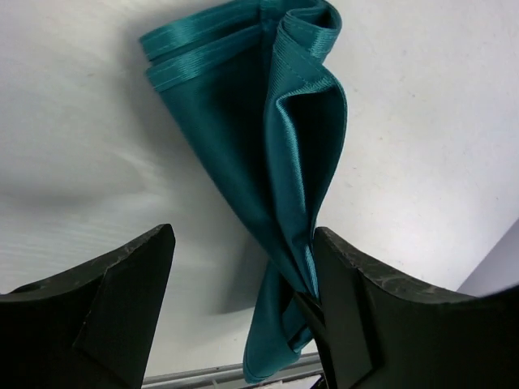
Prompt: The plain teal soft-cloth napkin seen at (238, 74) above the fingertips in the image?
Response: Yes.

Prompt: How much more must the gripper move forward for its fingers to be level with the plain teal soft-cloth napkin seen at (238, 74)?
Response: About 0.052 metres.

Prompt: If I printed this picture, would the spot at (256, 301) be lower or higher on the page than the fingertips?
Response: Lower.

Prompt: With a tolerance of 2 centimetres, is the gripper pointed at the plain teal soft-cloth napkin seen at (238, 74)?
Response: No.

